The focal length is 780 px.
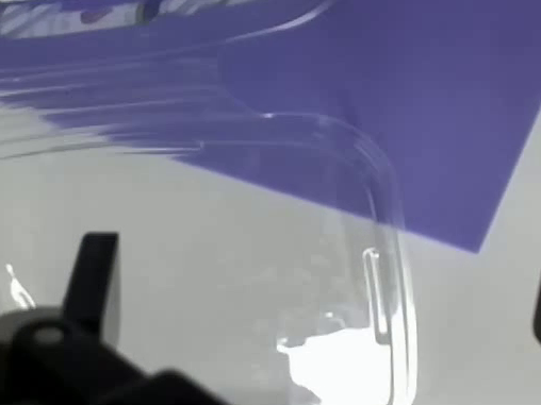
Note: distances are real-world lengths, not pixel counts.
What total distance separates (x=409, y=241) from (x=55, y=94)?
0.476ft

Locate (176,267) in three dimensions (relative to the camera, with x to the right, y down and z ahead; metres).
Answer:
(-0.038, 0.026, 0.312)

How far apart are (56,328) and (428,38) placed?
0.606ft

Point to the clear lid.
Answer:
[184, 249]

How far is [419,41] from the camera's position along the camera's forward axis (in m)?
0.264

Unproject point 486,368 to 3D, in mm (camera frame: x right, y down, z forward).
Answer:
(77, 60, 297)

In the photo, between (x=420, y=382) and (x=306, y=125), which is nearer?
(x=306, y=125)

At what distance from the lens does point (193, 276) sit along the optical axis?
31.2cm

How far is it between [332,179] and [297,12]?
0.092 m

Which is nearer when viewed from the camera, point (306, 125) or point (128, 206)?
point (306, 125)

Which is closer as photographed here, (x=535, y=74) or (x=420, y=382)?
(x=535, y=74)

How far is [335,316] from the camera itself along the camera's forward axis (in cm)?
30.4

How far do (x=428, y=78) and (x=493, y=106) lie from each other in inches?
0.90

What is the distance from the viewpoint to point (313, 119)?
280 millimetres

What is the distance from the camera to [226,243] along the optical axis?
30.3cm

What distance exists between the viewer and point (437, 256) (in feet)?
0.940

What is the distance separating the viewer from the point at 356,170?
0.927 feet

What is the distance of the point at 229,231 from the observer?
0.302 m
